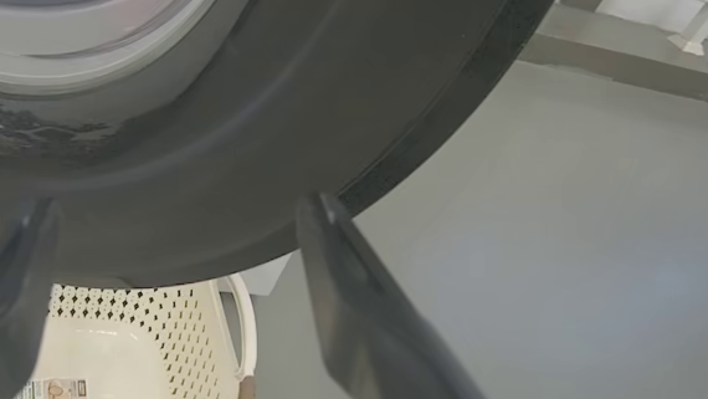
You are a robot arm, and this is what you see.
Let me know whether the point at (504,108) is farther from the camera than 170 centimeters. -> No
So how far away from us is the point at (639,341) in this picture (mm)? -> Approx. 869 millimeters
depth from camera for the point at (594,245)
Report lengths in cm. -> Approx. 98.8 centimeters
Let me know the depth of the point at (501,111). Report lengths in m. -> Approx. 1.190 meters
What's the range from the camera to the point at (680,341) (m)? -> Approx. 0.898 meters
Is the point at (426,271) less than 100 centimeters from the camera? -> Yes
